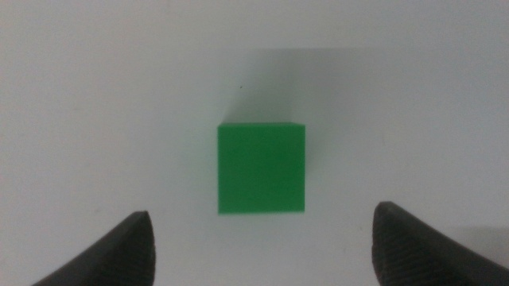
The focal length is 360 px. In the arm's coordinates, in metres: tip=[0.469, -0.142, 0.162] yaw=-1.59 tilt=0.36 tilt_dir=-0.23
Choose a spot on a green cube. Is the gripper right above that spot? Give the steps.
Green cube: pixel (261, 168)
Spot straight below the gripper: (254, 194)
Offset right in the picture ≈ 0.005 m
Offset up in the picture ≈ 0.014 m
Picture right, in the arm's axes = (cos(yaw), sin(yaw)) = (cos(-1.59), sin(-1.59)) = (-0.019, -1.000)
Picture up, in the arm's axes = (-sin(yaw), cos(yaw)) = (1.000, -0.019)
Move = offset right × picture right + offset up × picture up = 0.005 × (-0.019, -1.000) + 0.014 × (1.000, -0.019) = (0.014, -0.005) m
Target = tip + move = (0.469, -0.142) + (0.014, -0.005) = (0.483, -0.147) m
Length of the move = √(0.014² + (-0.005)²) = 0.015 m
Lined up (within 0.02 m)? 0.015 < 0.02, so yes
